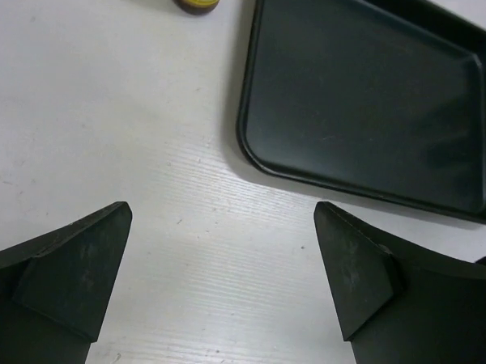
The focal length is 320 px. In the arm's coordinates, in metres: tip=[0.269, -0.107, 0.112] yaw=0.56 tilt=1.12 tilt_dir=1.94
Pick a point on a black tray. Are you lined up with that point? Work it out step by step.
Black tray: at (369, 88)
Where the gripper would land if it went straight down: (176, 221)
Error right in the picture ≈ 0.199 m
Error up in the picture ≈ 0.142 m
Picture right, in the arm's axes = (cos(yaw), sin(yaw)) = (cos(0.56), sin(0.56)) = (0.847, 0.531)
Picture up, in the arm's axes = (-sin(yaw), cos(yaw)) = (-0.531, 0.847)
Move = error right × picture right + error up × picture up = 0.199 × (0.847, 0.531) + 0.142 × (-0.531, 0.847) = (0.093, 0.226) m
Target = tip + move = (0.269, -0.107) + (0.093, 0.226) = (0.362, 0.119) m
Distance to move = √(0.093² + 0.226²) = 0.244 m
Lined up (within 0.02 m)? 0.244 ≥ 0.02, so no
